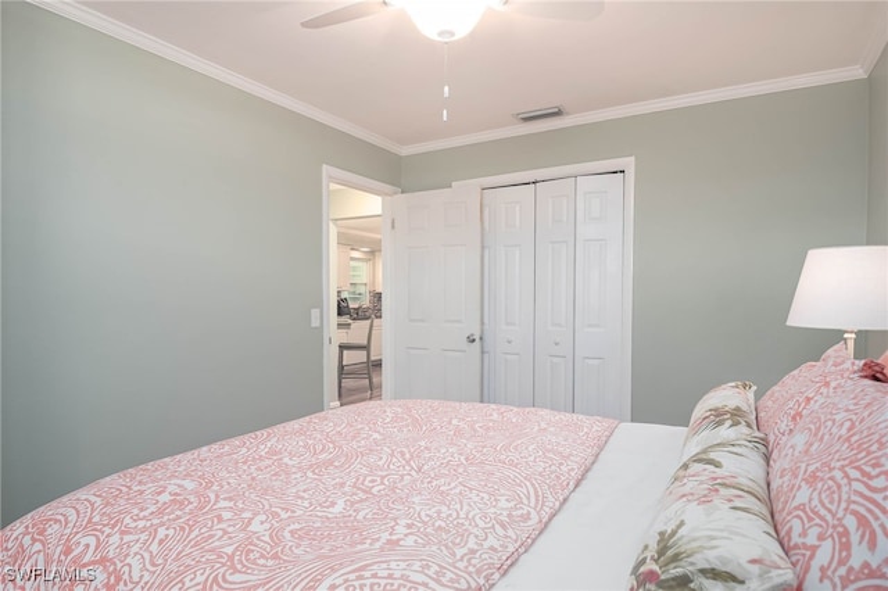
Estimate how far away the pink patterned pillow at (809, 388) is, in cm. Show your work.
Opposite edges: (758, 428), (846, 349)
Real size ≈ 31.2 cm
Size in the image = √((846 - 758)² + (428 - 349)²) = 118 px
Focal length ≈ 480 px
Depth = focal length · real size / size in the image = 480 · 31.2 / 118 = 126.9 cm
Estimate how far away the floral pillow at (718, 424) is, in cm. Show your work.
Opposite edges: (753, 384), (681, 460)
Real size ≈ 28.8 cm
Size in the image = √((753 - 681)² + (460 - 384)²) = 105 px
Depth = focal length · real size / size in the image = 480 · 28.8 / 105 = 131.7 cm
